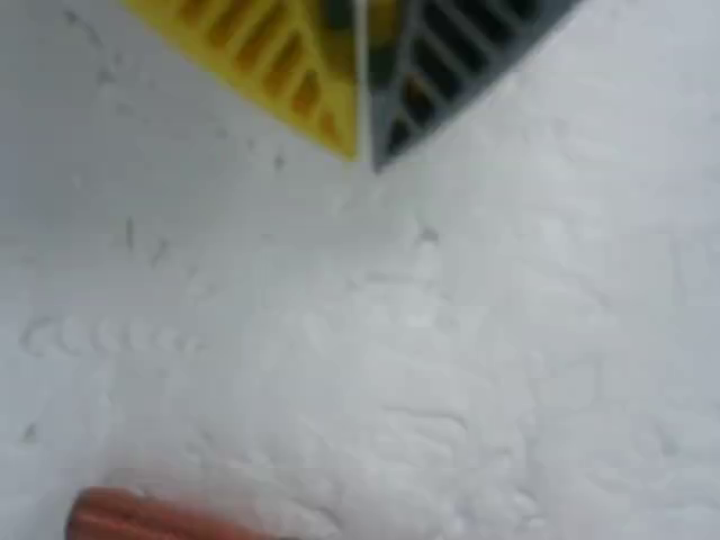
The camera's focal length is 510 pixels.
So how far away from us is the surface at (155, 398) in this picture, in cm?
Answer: 15.3
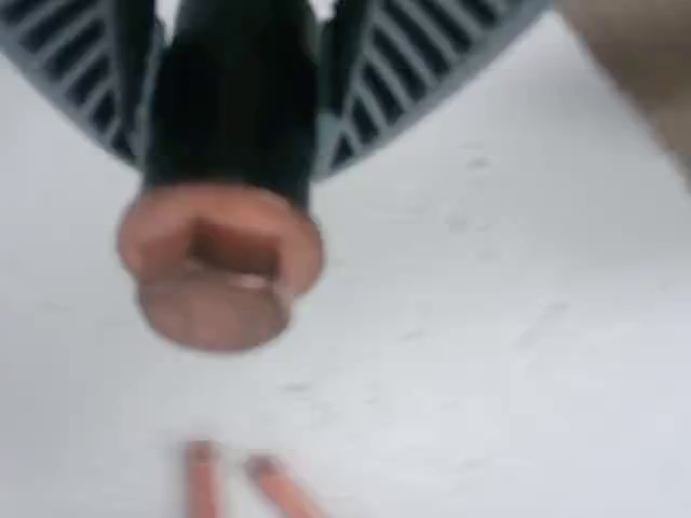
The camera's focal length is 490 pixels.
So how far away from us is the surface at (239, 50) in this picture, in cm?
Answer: 11.3
